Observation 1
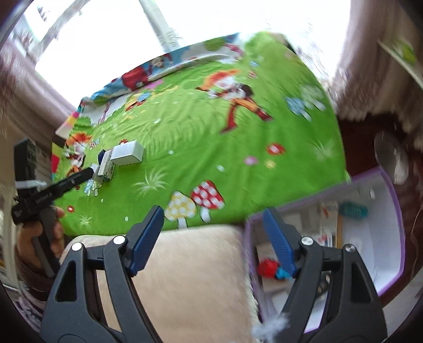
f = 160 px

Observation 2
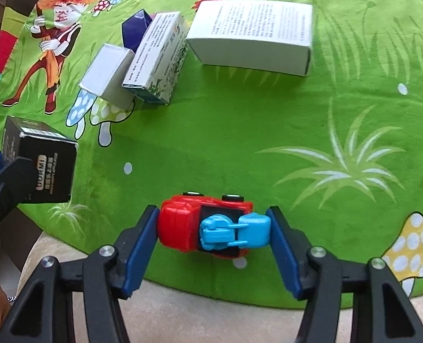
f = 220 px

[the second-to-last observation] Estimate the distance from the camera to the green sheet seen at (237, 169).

~11.3 inches

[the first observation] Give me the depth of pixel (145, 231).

~3.2 inches

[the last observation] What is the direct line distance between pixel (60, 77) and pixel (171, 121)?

~8.5 inches

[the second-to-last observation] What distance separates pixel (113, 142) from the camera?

~17.2 inches

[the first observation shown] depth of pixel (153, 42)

~22.0 inches

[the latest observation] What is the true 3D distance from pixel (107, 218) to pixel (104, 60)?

~5.3 inches

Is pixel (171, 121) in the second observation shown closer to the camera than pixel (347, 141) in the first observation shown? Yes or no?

yes

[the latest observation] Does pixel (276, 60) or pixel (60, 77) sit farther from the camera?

pixel (60, 77)

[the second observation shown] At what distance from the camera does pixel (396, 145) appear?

~4.3 inches

